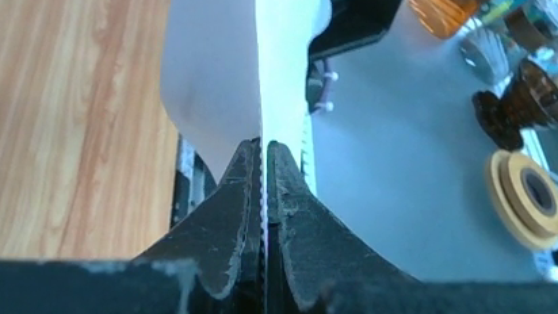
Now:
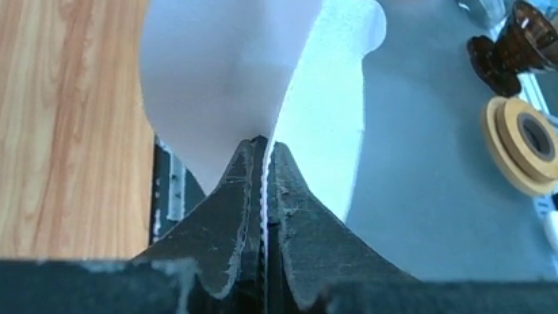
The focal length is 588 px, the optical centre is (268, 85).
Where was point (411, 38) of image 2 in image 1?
[418, 88]
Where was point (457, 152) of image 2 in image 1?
[461, 201]
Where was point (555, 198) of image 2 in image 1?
[555, 255]
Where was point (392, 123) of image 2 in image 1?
[399, 168]
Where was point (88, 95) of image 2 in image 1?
[116, 117]
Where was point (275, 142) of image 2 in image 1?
moved
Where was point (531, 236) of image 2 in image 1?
hidden
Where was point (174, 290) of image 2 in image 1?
on the gripper
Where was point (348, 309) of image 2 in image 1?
on the gripper
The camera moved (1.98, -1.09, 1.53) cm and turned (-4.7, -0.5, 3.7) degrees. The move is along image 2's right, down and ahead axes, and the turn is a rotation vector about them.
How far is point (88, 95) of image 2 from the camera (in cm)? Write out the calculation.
In image 1: (116, 117)
Lens distortion: small
Without the rotation = (116, 117) rotated by (4.7, 0.5, -3.7) degrees = (123, 78)
Disparity in x = 123 - 88 = 35 px
Pixels from centre = 123 - 268 = -145 px
Depth = (focal length · move right - pixels from centre · move ahead) / disparity = (588 · 1.98 - (-145) · 1.53) / 35 = (1164.24 - (-221.85)) / 35 = 1386.09 / 35 = 39.6 cm
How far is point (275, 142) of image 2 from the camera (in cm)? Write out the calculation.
In image 1: it moved, so can't triangulate
Depth ≈ 13.5 cm
